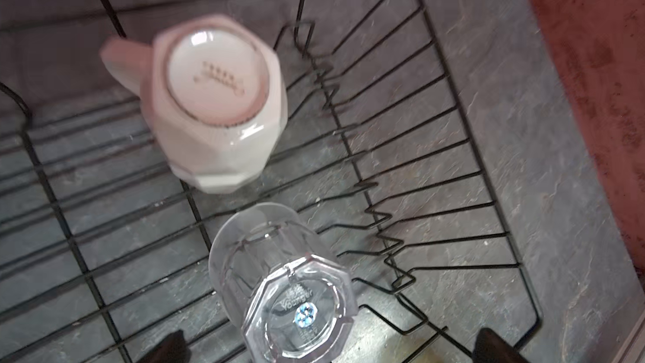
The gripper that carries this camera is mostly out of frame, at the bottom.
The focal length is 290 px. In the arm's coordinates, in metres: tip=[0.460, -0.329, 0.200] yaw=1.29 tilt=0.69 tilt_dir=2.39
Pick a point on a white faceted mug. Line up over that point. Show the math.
White faceted mug: at (219, 103)
Where the gripper would land: (284, 301)
Error right in the image: about -0.036 m
Error up in the image: about 0.089 m
Image right, in the arm's axes = (cos(yaw), sin(yaw)) = (cos(1.29), sin(1.29)) = (0.277, 0.961)
Image up, in the arm's axes = (-sin(yaw), cos(yaw)) = (-0.961, 0.277)
Move = error right * image right + error up * image up = -0.036 * (0.277, 0.961) + 0.089 * (-0.961, 0.277) = (-0.096, -0.010) m
New position = tip + move = (0.460, -0.329) + (-0.096, -0.010) = (0.364, -0.339) m
Length of the move = sqrt((-0.096)^2 + (-0.010)^2) = 0.097 m
Lined up to begin with (within 0.02 m)? 0.097 >= 0.02, so no
